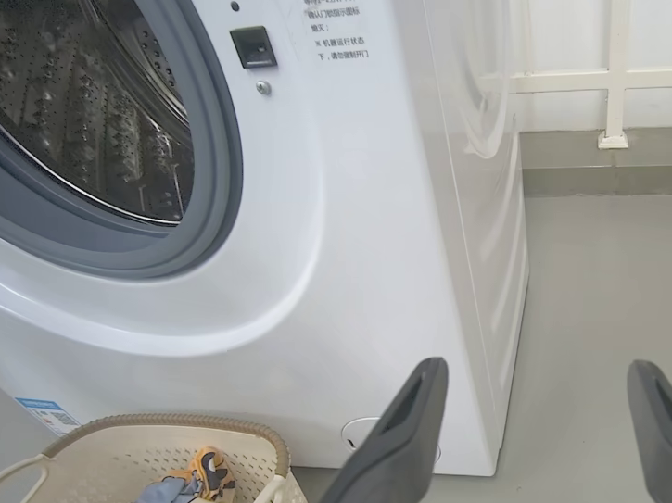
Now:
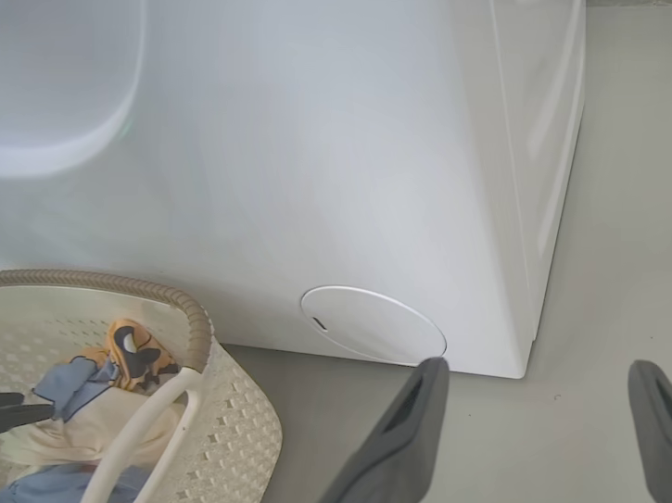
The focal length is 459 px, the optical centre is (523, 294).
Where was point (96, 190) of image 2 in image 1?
[226, 362]
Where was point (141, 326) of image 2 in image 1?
[219, 452]
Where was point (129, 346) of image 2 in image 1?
[211, 467]
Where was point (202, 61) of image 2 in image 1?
[327, 304]
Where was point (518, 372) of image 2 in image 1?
[489, 470]
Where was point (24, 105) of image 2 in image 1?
[193, 314]
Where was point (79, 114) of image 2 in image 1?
[232, 321]
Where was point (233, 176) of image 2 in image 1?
[323, 354]
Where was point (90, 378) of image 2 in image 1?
[181, 491]
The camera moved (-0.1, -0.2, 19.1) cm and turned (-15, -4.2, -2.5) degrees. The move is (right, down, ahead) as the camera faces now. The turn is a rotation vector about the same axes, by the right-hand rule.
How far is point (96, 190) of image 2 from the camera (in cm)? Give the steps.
In image 1: (226, 362)
Lens distortion: too large to triangulate
Depth: about 25.6 cm
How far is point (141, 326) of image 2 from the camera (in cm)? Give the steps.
In image 1: (219, 452)
Lens distortion: too large to triangulate
Depth: about 34.7 cm
